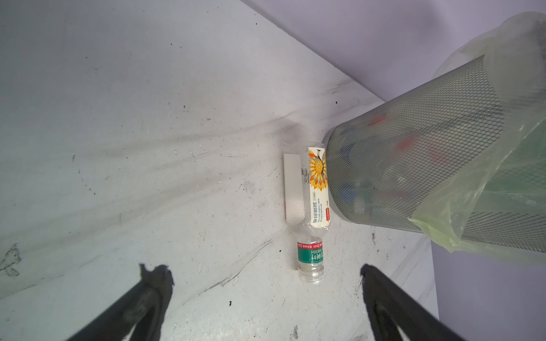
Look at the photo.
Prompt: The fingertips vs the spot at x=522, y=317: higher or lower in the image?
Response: higher

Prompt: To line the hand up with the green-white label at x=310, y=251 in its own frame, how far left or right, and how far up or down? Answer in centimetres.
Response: right: 6.3 cm / down: 15.1 cm

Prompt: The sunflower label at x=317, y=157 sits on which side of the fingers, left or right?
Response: right

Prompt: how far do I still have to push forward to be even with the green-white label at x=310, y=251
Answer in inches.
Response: 5.7 in

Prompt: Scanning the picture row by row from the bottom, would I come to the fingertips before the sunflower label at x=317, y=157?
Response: yes

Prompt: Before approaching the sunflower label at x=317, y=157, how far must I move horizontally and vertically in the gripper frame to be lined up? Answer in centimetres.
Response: right: 7.5 cm / down: 3.3 cm

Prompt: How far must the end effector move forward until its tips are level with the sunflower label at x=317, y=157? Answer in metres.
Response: 0.210 m

